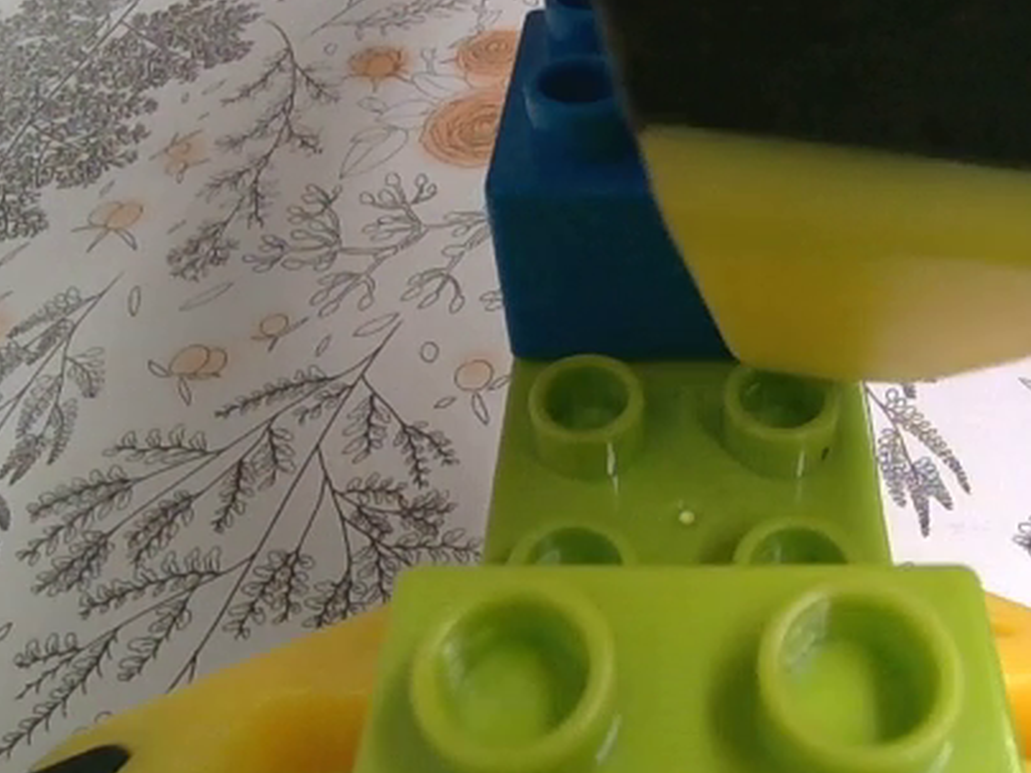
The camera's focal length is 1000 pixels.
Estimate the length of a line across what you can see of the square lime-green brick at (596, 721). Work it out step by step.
Real size ≈ 3.6 cm
Opposite edges: (368, 721), (1009, 721)
Size in the image = 1009 - 368 = 641 px
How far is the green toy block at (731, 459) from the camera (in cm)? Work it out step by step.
Real size ≈ 3.1 cm
Opposite edges: (498, 459), (874, 459)
Size in the image = 874 - 498 = 376 px
Depth = focal length · real size / size in the image = 1000 · 3.1 / 376 = 8.2 cm
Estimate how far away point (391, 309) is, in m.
0.244
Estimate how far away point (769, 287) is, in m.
0.053
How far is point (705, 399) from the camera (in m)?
0.086
